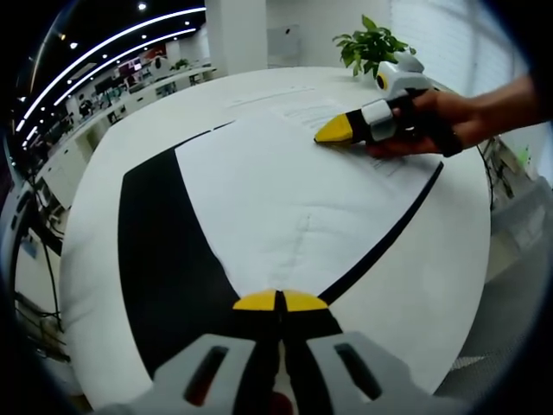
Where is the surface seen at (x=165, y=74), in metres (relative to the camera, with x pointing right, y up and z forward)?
(-2.480, 2.912, 2.614)

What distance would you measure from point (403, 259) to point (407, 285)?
0.99 inches

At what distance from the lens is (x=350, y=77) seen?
759mm

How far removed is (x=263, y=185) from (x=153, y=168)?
193 mm

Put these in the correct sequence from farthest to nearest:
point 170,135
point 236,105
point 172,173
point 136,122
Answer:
point 136,122
point 236,105
point 170,135
point 172,173

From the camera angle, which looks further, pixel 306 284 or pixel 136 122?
pixel 136 122

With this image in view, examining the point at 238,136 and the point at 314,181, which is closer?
the point at 314,181

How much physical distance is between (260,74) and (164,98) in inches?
19.05

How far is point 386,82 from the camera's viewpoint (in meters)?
0.167

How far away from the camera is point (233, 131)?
27.5 centimetres

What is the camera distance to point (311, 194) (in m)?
0.177

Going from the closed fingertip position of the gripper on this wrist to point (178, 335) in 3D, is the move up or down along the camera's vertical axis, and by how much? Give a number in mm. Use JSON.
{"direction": "down", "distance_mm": 39}

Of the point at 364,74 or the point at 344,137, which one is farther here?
the point at 364,74

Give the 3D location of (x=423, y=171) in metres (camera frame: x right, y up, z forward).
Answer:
(0.207, 0.051, 0.195)

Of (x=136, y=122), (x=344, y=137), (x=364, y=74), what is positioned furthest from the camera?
(x=364, y=74)

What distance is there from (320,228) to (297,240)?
0.076 ft

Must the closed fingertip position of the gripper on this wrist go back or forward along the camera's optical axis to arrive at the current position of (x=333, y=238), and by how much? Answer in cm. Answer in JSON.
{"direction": "forward", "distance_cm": 2.9}

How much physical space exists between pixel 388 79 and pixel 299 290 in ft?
0.854

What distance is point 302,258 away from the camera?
136 millimetres

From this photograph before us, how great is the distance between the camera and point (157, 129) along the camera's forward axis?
35.1cm

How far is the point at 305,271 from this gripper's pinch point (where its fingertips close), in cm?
2.4

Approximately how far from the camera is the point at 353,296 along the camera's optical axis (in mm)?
117

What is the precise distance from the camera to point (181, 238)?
155mm

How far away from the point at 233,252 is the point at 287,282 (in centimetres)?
5.0

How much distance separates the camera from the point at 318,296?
119 millimetres

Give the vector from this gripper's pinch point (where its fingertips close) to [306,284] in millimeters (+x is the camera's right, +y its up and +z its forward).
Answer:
(17, 3, 7)

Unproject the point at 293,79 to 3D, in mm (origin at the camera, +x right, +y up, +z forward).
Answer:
(61, 524, 611)
